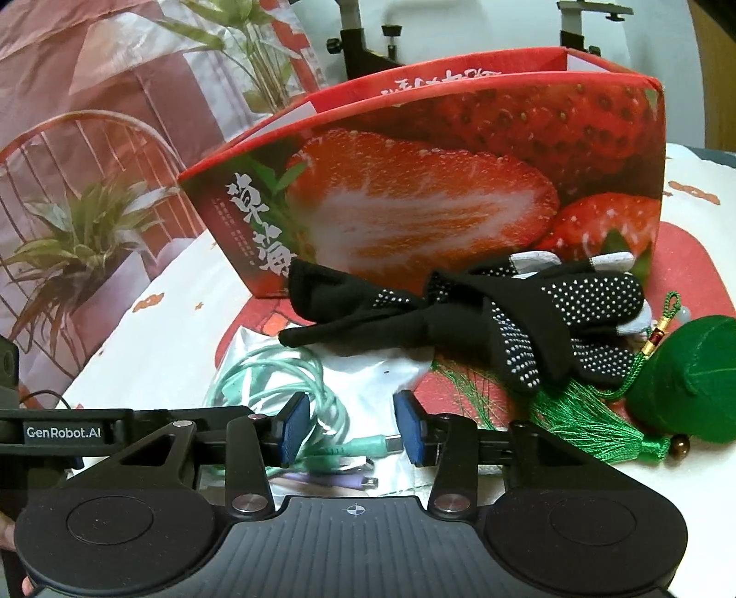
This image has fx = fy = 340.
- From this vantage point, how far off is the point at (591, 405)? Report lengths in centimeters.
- 12.2 centimeters
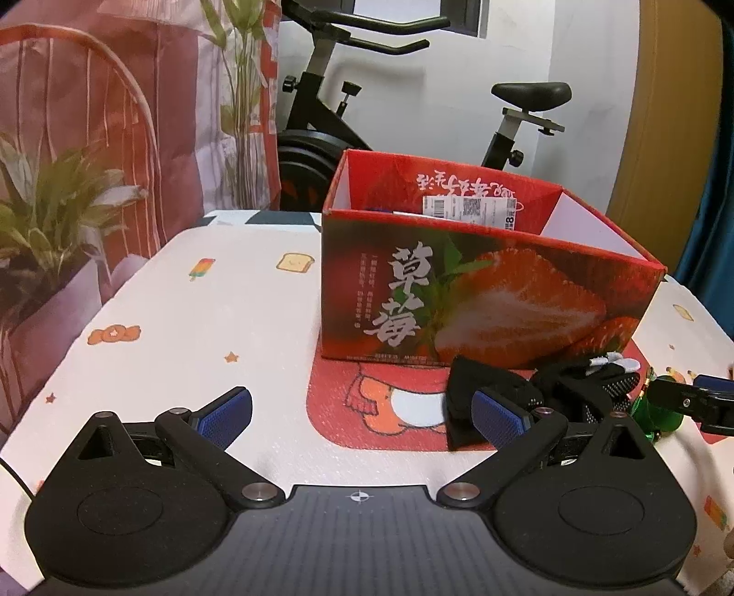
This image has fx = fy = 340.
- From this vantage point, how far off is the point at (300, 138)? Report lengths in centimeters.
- 85.7 centimeters
